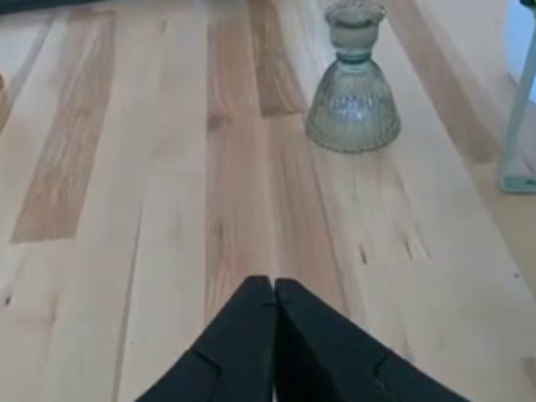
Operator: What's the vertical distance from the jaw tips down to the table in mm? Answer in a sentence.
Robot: I'd estimate 173 mm.
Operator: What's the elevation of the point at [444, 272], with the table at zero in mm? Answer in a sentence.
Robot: Its height is 0 mm.
